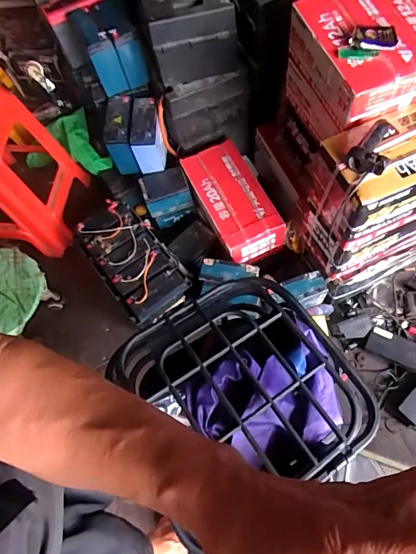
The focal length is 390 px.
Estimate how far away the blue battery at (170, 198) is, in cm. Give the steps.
Edge pixels: (152, 173), (172, 225)
Actual size: about 19.2 cm
Apparent size = sqrt((172 - 152)^2 + (225 - 173)^2) = 56 px
Depth = focal length * actual size / apparent size = 390 * 19.2 / 56 = 133.7 cm
